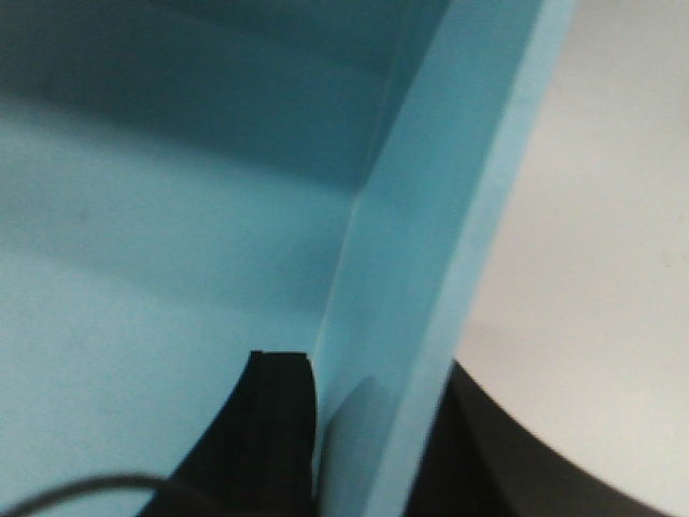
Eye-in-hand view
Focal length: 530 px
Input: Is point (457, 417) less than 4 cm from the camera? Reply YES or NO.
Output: NO
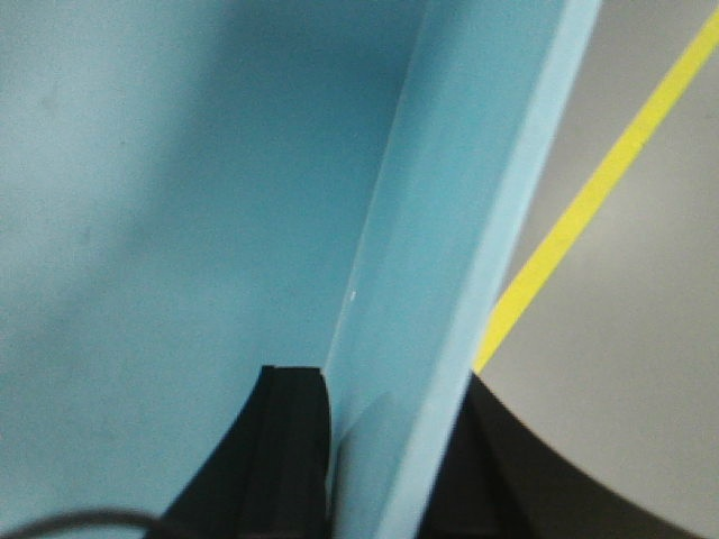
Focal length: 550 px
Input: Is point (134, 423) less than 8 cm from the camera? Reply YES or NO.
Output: NO
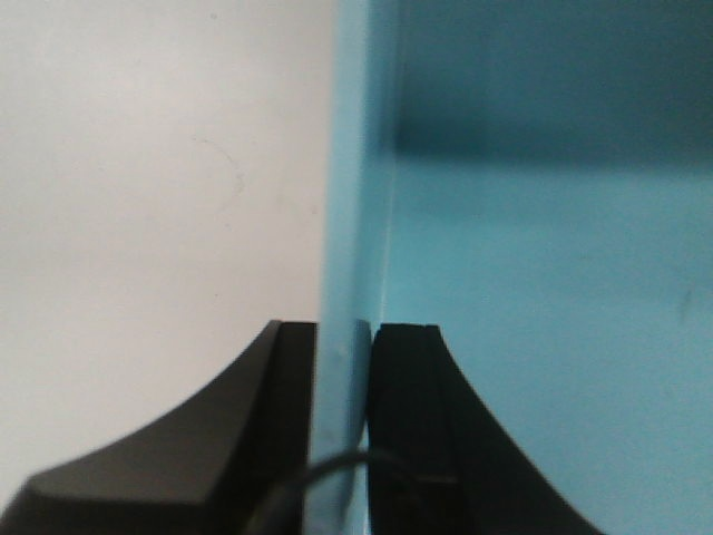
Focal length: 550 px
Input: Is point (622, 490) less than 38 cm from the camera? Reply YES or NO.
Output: YES
